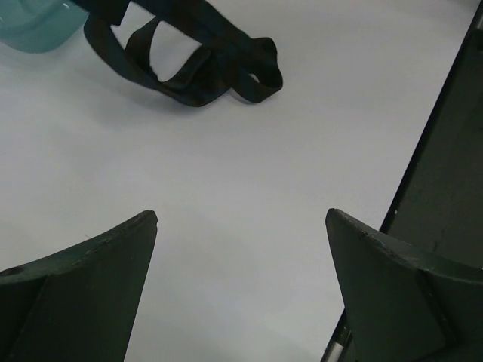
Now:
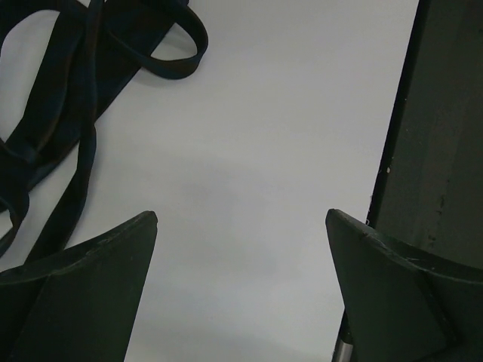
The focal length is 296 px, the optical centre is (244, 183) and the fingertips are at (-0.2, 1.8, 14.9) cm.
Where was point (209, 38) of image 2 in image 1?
[283, 82]
